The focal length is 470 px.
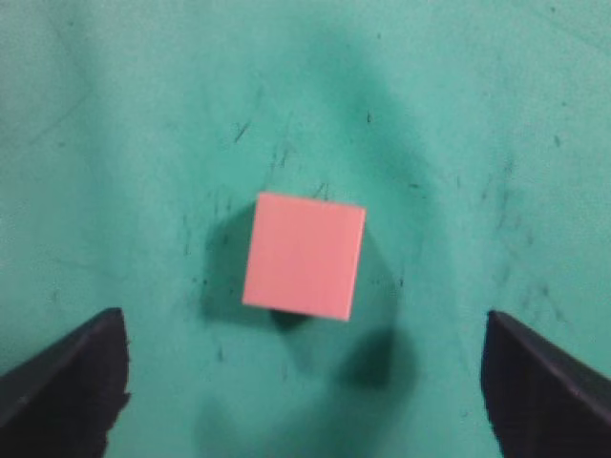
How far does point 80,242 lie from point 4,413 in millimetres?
103

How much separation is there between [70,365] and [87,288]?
0.084 meters

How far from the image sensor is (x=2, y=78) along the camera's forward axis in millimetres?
167

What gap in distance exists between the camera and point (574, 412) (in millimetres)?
83

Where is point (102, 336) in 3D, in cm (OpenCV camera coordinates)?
(-4.5, 2.7, 10.2)

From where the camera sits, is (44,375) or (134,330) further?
(134,330)

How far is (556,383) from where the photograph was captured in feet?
0.289

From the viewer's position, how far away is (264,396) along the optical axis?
0.166 meters

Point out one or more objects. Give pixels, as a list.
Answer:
- cube block (304, 256)

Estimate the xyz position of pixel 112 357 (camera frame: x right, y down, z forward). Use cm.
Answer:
(-4.4, 3.3, 10.7)

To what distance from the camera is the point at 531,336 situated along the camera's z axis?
4.11 inches

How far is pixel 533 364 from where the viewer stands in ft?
0.313

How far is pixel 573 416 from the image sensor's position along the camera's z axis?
83 mm

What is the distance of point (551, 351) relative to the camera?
0.319 feet

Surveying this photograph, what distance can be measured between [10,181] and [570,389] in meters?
0.179

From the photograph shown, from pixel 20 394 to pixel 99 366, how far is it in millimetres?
24

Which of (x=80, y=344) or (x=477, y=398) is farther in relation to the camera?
(x=477, y=398)

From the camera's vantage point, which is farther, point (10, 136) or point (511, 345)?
point (10, 136)
